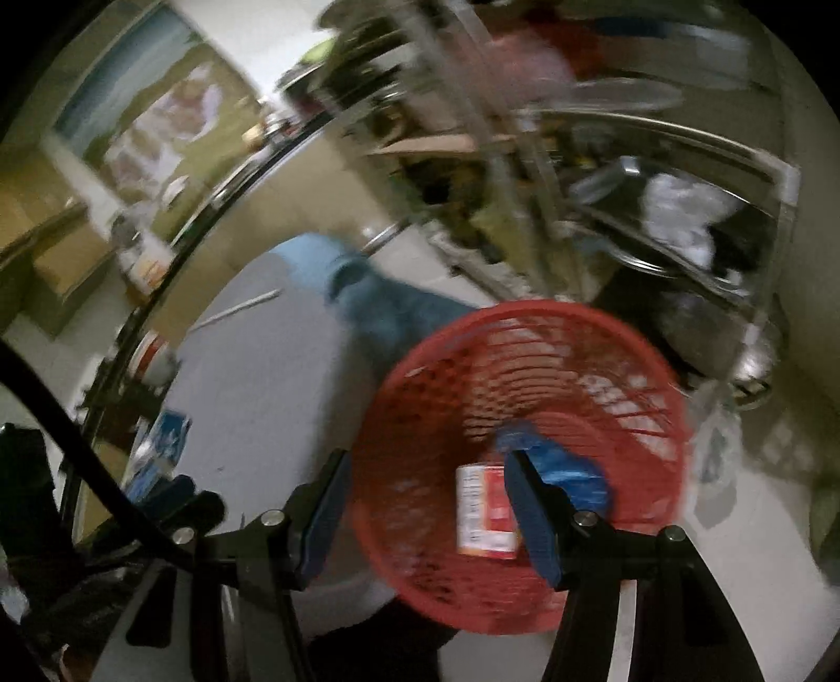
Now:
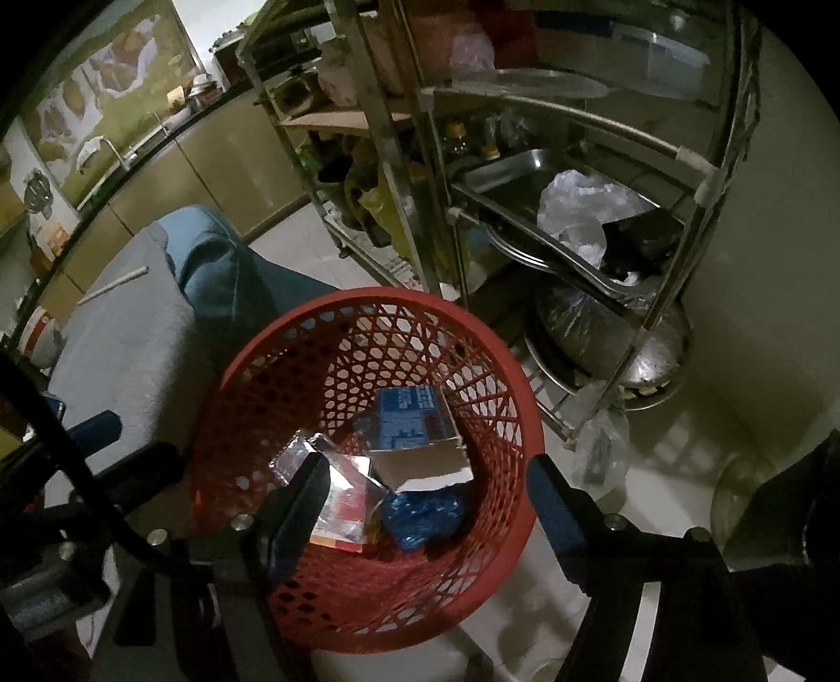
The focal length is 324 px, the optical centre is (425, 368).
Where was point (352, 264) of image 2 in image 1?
[463, 282]
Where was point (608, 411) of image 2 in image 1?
[721, 410]
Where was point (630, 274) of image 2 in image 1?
[733, 272]
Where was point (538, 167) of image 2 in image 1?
[630, 172]
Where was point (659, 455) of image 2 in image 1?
[765, 454]
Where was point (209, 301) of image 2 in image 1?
[362, 318]
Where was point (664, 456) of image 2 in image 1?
[770, 456]
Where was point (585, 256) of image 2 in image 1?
[692, 258]
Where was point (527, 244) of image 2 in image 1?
[638, 250]
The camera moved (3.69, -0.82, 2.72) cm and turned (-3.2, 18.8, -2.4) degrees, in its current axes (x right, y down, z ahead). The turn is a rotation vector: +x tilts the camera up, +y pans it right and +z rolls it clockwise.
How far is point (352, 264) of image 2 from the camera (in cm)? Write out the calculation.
In image 1: (463, 282)
Lens distortion: small
Corrected for the turn = (463, 282) rotated by (3.2, -18.8, 2.4) degrees = (359, 260)
Shift in x = 359 − 352 = 7 px, too small to triangulate
Depth ≈ 108.7 cm
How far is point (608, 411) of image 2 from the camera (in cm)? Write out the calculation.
In image 1: (721, 410)
Lens distortion: too large to triangulate
Depth ≈ 43.2 cm
